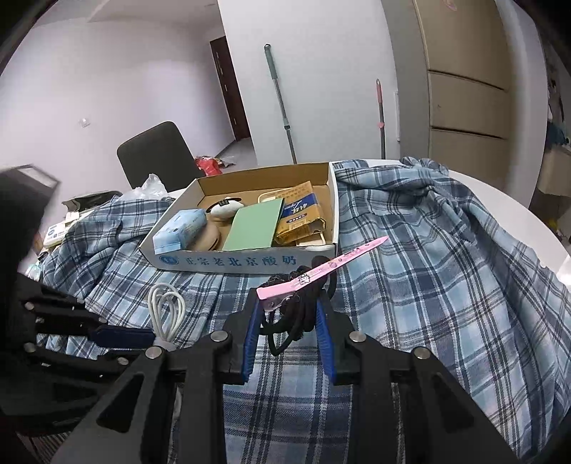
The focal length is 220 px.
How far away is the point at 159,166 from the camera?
93.2cm

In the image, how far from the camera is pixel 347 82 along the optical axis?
995 millimetres

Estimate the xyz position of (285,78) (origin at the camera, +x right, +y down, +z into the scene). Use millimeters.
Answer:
(4, -934, 1035)

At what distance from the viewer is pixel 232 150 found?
11.471ft

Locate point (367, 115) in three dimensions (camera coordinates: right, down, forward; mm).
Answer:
(495, -739, 1101)

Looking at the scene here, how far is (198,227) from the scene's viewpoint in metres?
0.26

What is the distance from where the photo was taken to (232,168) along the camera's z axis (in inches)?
108.20

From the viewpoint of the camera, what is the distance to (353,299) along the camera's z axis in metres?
0.18

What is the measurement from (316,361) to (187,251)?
166mm

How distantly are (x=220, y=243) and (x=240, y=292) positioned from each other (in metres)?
0.09

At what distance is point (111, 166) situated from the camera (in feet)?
4.56

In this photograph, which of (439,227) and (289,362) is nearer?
(289,362)

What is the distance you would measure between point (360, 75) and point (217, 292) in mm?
1333

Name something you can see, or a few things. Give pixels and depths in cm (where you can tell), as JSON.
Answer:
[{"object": "plaid cloth", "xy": [445, 267], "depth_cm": 17.8}, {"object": "pink hair clip", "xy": [321, 271], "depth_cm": 12.1}, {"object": "beige cabinet", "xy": [467, 88]}, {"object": "round white table", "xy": [499, 192]}, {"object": "black chair", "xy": [157, 157], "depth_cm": 90.2}, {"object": "cardboard box", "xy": [242, 261], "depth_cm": 21.5}]

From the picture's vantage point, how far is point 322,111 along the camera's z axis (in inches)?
44.89

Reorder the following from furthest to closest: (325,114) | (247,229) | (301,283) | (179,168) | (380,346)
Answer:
(325,114) → (179,168) → (247,229) → (301,283) → (380,346)

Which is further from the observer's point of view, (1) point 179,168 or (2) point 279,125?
(2) point 279,125

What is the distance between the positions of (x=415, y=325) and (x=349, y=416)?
9.0cm
